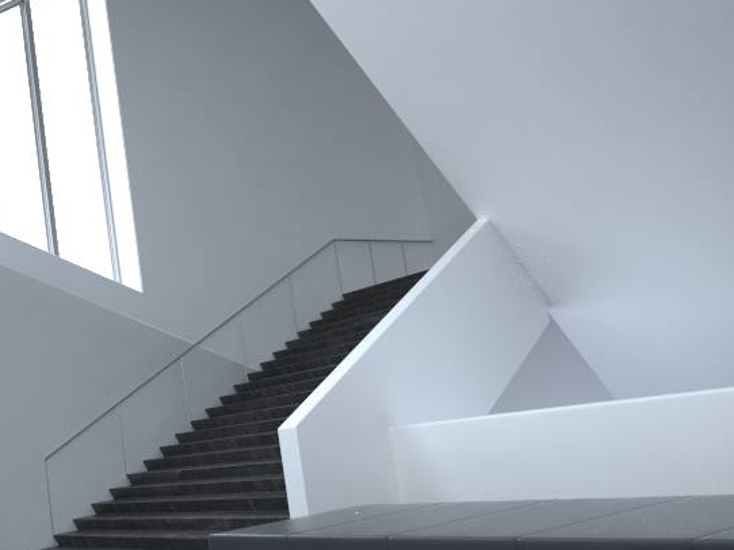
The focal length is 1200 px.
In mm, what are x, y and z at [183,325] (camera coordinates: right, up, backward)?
(-3109, -860, -20213)

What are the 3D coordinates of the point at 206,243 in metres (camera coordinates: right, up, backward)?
(-2.83, 0.56, -21.01)

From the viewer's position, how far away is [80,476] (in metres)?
18.0

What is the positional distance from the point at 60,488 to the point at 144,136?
6182 millimetres

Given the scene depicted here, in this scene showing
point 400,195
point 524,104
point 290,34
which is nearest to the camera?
point 524,104

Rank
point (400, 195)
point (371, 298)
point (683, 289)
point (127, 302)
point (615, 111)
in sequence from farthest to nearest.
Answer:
1. point (400, 195)
2. point (371, 298)
3. point (127, 302)
4. point (683, 289)
5. point (615, 111)

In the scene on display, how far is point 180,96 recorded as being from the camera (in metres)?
21.2

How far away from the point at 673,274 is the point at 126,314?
28.2 feet

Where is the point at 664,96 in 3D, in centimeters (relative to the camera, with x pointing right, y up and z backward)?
(300, 181, -1240)

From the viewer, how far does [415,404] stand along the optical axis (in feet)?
47.0

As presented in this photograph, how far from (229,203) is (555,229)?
731cm

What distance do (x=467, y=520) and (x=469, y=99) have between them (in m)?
7.78

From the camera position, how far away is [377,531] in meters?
7.77

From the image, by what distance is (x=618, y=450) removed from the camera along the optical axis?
35.9 feet

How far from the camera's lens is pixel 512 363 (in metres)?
17.0

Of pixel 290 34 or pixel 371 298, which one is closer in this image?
pixel 371 298

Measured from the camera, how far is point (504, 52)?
1320 centimetres

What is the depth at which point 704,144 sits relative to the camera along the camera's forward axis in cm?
1278

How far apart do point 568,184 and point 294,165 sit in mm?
9124

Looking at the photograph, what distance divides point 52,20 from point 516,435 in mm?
11991

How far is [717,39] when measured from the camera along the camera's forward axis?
36.7 feet

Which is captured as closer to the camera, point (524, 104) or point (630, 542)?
point (630, 542)

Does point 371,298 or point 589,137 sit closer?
point 589,137
